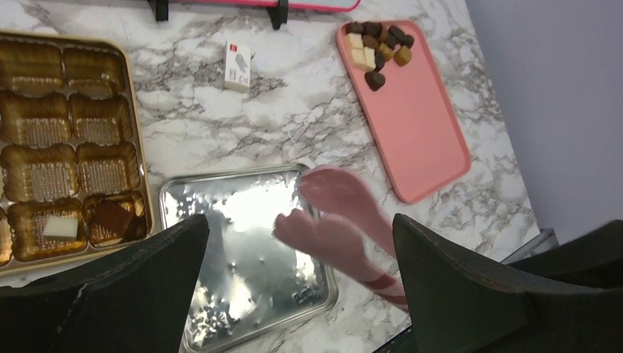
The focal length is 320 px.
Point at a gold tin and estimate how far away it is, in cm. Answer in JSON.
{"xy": [72, 157], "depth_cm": 27.2}
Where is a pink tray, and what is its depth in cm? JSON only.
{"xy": [408, 108], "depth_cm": 55.4}
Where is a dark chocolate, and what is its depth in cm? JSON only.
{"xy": [375, 79], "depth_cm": 50.4}
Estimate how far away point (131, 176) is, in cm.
29.5
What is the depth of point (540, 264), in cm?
18.3
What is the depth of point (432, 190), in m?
0.541
